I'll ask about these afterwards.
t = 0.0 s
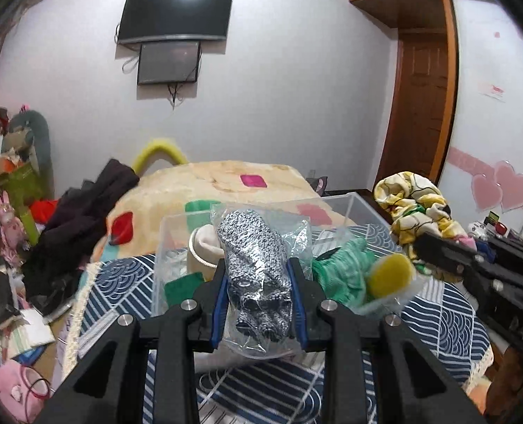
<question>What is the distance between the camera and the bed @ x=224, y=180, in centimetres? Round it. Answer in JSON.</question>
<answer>{"estimate_cm": 73}</answer>
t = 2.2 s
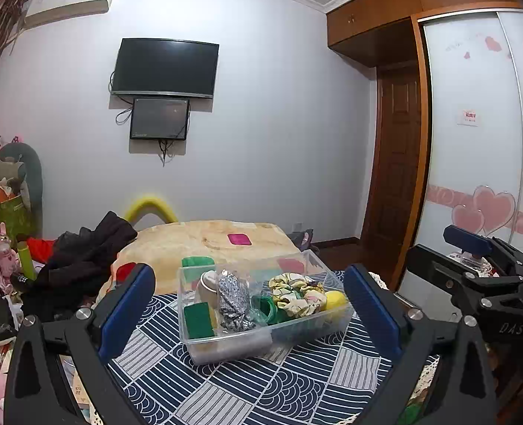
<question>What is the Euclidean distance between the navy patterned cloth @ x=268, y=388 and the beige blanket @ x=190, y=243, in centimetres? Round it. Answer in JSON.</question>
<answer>{"estimate_cm": 60}</answer>
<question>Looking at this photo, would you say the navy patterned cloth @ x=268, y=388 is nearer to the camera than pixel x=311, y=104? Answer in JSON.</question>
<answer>{"estimate": true}</answer>
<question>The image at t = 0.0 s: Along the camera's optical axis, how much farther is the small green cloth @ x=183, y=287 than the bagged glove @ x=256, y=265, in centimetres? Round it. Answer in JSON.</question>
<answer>{"estimate_cm": 5}</answer>
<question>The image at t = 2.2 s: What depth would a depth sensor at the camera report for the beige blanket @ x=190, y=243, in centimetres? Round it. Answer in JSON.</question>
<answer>{"estimate_cm": 76}</answer>
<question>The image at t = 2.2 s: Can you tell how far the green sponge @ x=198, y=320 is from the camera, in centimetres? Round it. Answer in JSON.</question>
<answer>{"estimate_cm": 27}</answer>
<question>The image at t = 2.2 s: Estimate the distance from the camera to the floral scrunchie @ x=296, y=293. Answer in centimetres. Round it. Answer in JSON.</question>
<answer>{"estimate_cm": 32}</answer>
